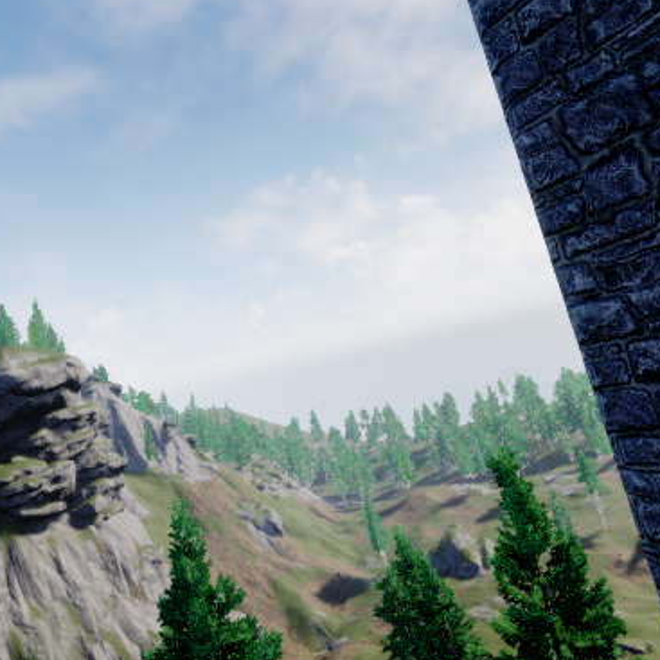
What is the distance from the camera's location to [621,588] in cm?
8557

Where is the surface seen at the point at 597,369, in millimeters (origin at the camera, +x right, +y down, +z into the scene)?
(3642, 483, 8548)

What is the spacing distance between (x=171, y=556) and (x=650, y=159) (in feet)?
36.8

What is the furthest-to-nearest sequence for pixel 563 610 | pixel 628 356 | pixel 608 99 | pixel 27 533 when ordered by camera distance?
1. pixel 27 533
2. pixel 563 610
3. pixel 628 356
4. pixel 608 99

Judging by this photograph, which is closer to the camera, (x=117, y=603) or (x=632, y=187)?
(x=632, y=187)

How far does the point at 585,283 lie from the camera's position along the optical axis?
842cm

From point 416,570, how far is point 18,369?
54.7m

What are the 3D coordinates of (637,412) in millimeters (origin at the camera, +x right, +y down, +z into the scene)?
(3967, 1021, 8213)

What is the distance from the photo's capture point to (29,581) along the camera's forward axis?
6564 cm

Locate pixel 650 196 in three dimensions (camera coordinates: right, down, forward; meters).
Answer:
(3.90, -1.70, 7.50)

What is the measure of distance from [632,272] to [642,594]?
91.7m

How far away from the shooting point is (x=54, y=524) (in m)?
74.5

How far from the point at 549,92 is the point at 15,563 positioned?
7582 cm

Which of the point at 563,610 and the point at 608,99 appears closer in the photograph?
the point at 608,99

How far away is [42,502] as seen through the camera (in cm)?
7159

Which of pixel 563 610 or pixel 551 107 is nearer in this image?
pixel 551 107

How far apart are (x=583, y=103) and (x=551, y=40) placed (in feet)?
3.46

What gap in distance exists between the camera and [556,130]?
8293mm

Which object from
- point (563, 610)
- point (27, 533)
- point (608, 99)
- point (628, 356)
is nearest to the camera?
point (608, 99)

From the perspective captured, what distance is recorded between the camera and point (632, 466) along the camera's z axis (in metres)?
8.43

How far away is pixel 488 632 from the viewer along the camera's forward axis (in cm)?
7570

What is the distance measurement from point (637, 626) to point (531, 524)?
66251mm

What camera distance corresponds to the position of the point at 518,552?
16591 mm
